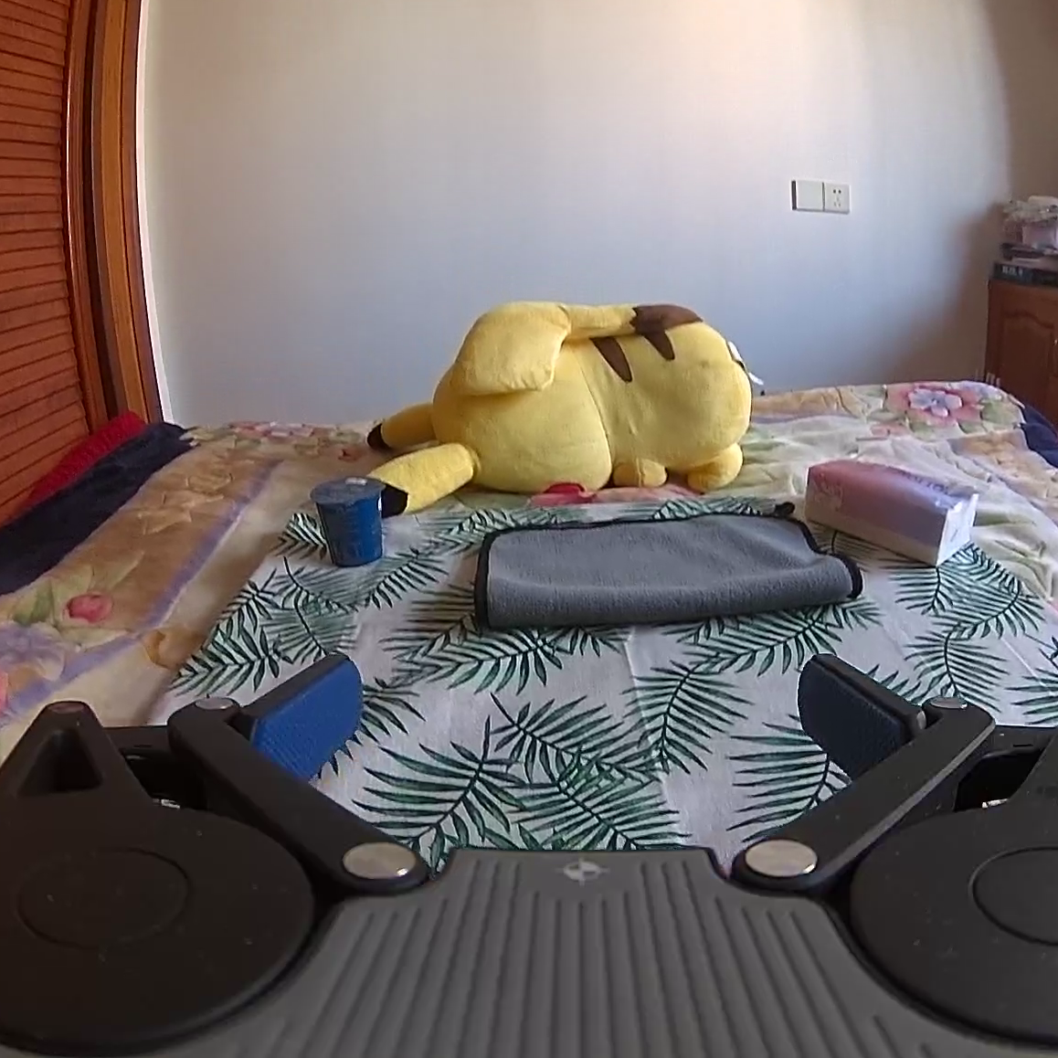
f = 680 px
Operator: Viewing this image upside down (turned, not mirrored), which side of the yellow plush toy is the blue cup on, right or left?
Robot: right
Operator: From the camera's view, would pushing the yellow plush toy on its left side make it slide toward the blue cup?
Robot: no
